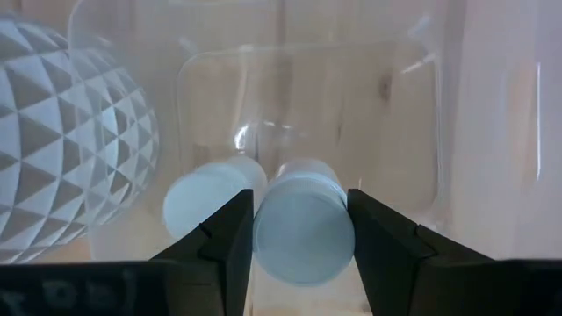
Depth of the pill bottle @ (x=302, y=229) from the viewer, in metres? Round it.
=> 0.10 metres.
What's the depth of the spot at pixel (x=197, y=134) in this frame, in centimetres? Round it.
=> 20 centimetres.
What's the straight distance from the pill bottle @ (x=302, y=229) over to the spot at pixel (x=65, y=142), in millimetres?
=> 104 millimetres.
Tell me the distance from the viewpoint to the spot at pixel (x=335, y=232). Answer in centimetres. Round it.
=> 10 centimetres.
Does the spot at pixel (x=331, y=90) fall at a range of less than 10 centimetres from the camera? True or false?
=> False.
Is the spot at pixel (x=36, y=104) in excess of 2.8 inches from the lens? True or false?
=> True.
